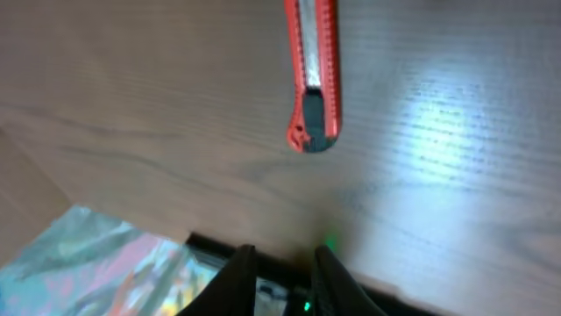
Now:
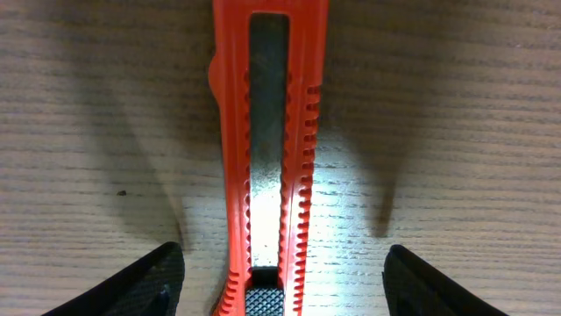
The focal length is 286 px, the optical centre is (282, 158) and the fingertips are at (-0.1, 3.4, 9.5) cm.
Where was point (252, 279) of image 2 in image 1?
[307, 91]
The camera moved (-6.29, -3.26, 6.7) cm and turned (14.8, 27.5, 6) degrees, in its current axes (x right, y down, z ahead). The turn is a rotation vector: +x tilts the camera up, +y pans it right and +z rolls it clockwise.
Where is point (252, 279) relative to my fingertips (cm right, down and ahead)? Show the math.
In image 1: (307, 91)
Lens distortion: small
Corrected for the turn = (307, 91) rotated by (-14.8, -27.5, -6) degrees = (160, 170)
Parallax in y = 170 - 279 = -109 px
Pixels from centre = 170 - 158 = 12 px
Depth = (focal length · move down - pixels from centre · move ahead) / parallax = (286 · (-3.26) - 12 · 6.7) / (-109) = (-932.36 - 80.4) / (-109) = -1012.76 / (-109) = 9.3 cm
Right of the camera = (x - centre x) · depth / focal length = (252 - 282) · 9.3 / 286 = -1.0 cm
Down from the camera = (y - centre y) · depth / focal length = (279 - 158) · 9.3 / 286 = 3.9 cm
From the fingertips = (right, down, depth) - fingertips = (-1.0, 3.9, 9.3) - (-0.1, 3.4, 9.5) = (-0.9, 0.5, -0.2) cm
Between the fingers? yes
